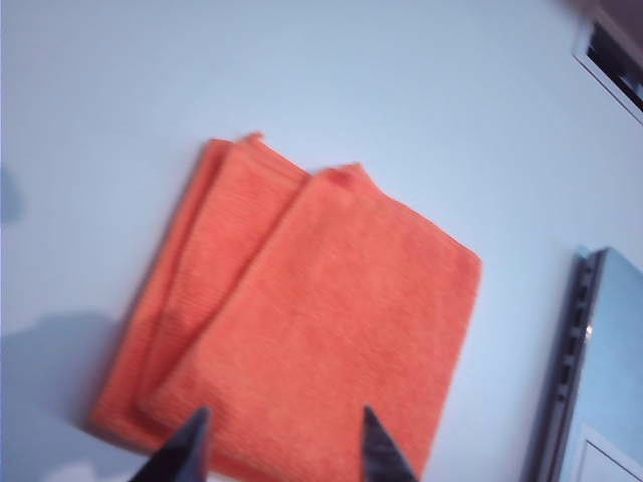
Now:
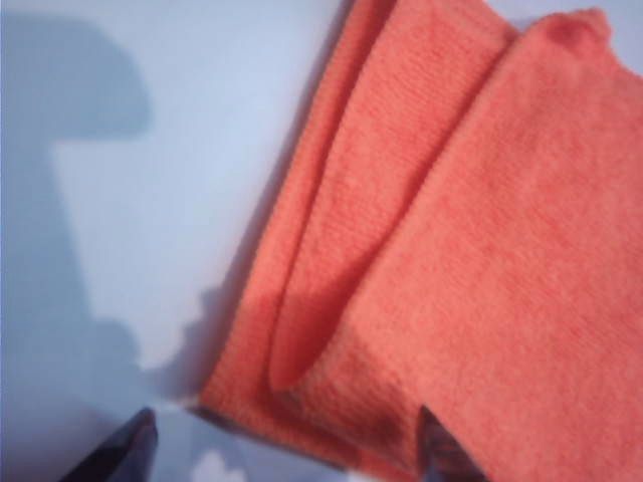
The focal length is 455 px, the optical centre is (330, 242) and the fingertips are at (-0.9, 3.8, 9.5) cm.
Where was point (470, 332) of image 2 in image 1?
[279, 366]
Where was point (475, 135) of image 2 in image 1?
[281, 241]
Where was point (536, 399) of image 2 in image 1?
[328, 410]
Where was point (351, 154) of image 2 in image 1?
[196, 256]
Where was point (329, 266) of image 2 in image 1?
[179, 327]
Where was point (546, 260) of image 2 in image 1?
[333, 318]
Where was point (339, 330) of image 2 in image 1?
[181, 364]
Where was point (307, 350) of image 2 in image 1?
[160, 377]
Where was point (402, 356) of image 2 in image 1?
[226, 381]
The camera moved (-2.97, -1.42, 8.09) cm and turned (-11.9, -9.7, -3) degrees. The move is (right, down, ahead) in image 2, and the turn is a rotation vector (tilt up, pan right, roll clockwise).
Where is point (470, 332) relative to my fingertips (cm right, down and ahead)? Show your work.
In image 1: (279, 366)
Lens distortion: small
With the camera's turn undone = (279, 366) rotated by (11.9, 9.7, 3) degrees = (353, 267)
Shift in x = 353 - 470 = -117 px
Pixels from centre = 353 - 330 = 23 px
Depth = (focal length * move right - pixels from centre * move ahead) / shift = (455 * (-2.97) - 23 * 8.09) / (-117) = (-1351.35 - 186.07) / (-117) = -1537.42 / (-117) = 13.1 cm
Right of the camera = (x - centre x) * depth / focal length = (470 - 330) * 13.1 / 455 = 4.0 cm
Down from the camera = (y - centre y) * depth / focal length = (332 - 242) * 13.1 / 455 = 2.6 cm
From the fingertips = (right, down, depth) - fingertips = (4.0, 2.6, 13.1) - (-0.9, 3.8, 9.5) = (4.9, -1.2, 3.6) cm
Between the fingers? no
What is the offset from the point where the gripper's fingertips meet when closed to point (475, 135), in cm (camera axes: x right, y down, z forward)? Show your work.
In image 1: (281, 241)
Lens distortion: small
With the camera's turn undone = (281, 241) rotated by (11.9, 9.7, 3) degrees = (361, 144)
Shift in x = 361 - 475 = -114 px
Pixels from centre = 361 - 330 = 31 px
Depth = (focal length * move right - pixels from centre * move ahead) / shift = (455 * (-2.97) - 31 * 8.09) / (-114) = (-1351.35 - 250.79) / (-114) = -1602.14 / (-114) = 14.1 cm
Right of the camera = (x - centre x) * depth / focal length = (475 - 330) * 14.1 / 455 = 4.5 cm
Down from the camera = (y - centre y) * depth / focal length = (135 - 242) * 14.1 / 455 = -3.3 cm
From the fingertips = (right, down, depth) - fingertips = (4.5, -3.3, 14.1) - (-0.9, 3.8, 9.5) = (5.4, -7.1, 4.6) cm
Between the fingers? no
